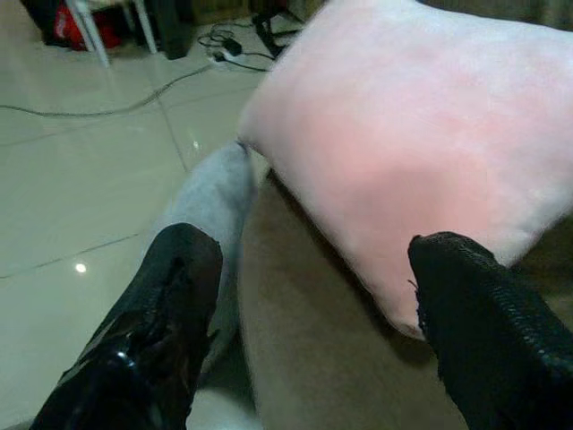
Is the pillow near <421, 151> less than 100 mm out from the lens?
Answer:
nope
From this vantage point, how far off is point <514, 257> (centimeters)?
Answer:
It's about 24.0 cm away.
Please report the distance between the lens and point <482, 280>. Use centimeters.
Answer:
Roughly 7.2 cm from the viewpoint.
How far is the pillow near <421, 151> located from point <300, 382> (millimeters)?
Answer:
About 209 mm.
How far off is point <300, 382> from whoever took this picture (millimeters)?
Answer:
I'd estimate 300 mm.
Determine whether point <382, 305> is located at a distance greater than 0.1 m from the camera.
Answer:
yep
